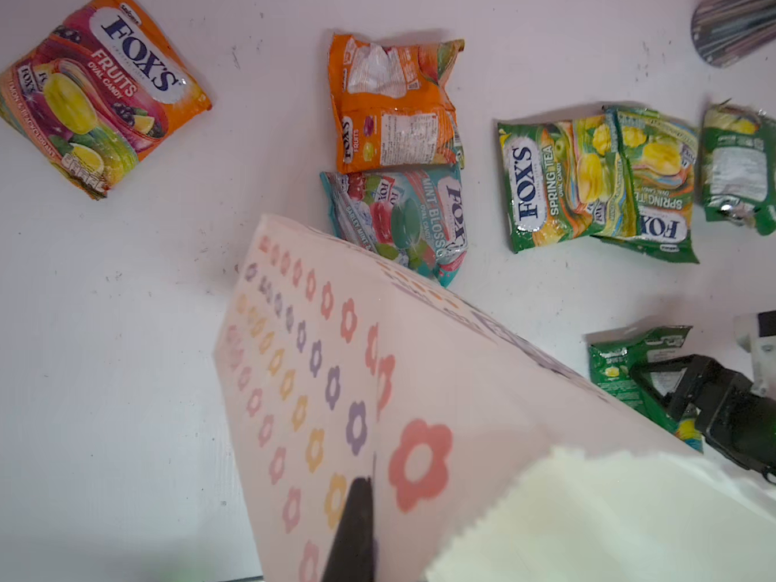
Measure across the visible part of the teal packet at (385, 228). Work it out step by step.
True span ≈ 13.1 cm
Endpoints: (335, 231), (464, 225)
Span in the image = sqrt((464 - 335)^2 + (231 - 225)^2) = 129 px
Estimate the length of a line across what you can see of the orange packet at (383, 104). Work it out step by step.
True span ≈ 12.1 cm
Endpoints: (332, 104), (451, 104)
Span in the image = 451 - 332 = 119 px
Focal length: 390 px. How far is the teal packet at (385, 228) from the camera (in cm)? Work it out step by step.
Depth = focal length * true span / span in the image = 390 * 13.1 / 129 = 39.6 cm
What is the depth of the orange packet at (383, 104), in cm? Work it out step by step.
Depth = focal length * true span / span in the image = 390 * 12.1 / 119 = 39.7 cm
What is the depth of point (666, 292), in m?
0.49
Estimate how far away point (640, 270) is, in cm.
48.4
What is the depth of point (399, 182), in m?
0.40
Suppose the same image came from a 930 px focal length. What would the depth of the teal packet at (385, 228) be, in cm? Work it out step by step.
Depth = focal length * true span / span in the image = 930 * 13.1 / 129 = 94.4 cm
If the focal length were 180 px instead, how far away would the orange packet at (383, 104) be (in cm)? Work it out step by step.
Depth = focal length * true span / span in the image = 180 * 12.1 / 119 = 18.3 cm
